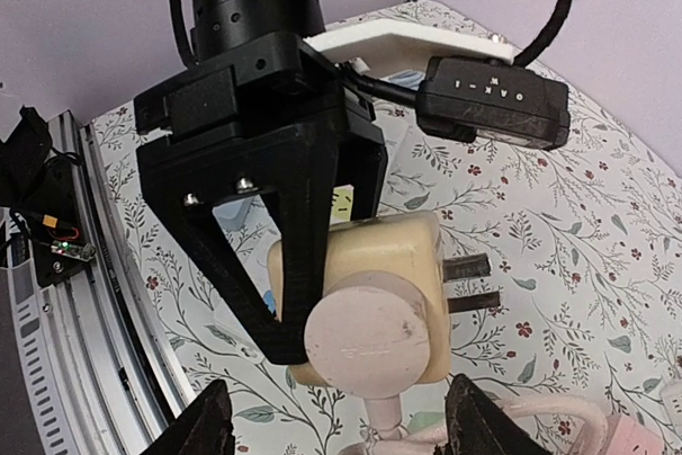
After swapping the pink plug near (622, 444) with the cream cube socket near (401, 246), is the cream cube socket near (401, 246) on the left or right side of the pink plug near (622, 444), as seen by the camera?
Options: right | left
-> right
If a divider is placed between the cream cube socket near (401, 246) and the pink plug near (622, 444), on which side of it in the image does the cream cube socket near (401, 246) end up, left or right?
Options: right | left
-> left
